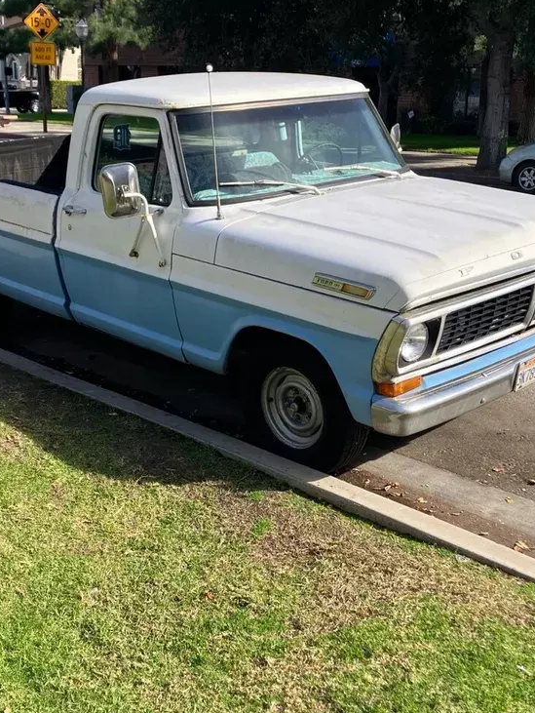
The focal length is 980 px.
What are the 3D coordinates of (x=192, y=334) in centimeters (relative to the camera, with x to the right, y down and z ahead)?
(-41, -12, 543)

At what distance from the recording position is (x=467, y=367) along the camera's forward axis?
473cm

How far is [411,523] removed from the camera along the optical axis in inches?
174

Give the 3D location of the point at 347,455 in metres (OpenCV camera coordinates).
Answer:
(0.40, 0.50, 4.92)

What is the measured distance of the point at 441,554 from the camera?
4.21 m

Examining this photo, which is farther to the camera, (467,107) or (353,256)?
(467,107)

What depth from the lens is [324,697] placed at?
3.26 metres

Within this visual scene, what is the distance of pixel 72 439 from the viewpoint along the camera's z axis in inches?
213

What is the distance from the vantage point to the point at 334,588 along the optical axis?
12.9 feet

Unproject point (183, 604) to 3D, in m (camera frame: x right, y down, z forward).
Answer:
(-0.33, 0.97, 3.81)

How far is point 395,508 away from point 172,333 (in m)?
1.73

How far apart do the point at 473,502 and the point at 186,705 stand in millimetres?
2229

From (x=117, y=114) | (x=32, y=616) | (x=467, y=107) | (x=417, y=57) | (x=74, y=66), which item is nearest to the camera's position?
(x=32, y=616)

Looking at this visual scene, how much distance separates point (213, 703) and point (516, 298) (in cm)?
268

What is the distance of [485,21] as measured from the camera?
66.9 ft

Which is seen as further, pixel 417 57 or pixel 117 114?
pixel 417 57

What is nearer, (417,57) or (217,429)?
(217,429)

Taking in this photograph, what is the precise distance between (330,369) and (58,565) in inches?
61.6

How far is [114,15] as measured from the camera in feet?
137

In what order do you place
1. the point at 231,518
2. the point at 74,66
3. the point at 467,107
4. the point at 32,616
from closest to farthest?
the point at 32,616
the point at 231,518
the point at 467,107
the point at 74,66

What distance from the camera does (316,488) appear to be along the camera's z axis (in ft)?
15.7

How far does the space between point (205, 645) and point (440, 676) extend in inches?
33.6

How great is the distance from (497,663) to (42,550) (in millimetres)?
1955
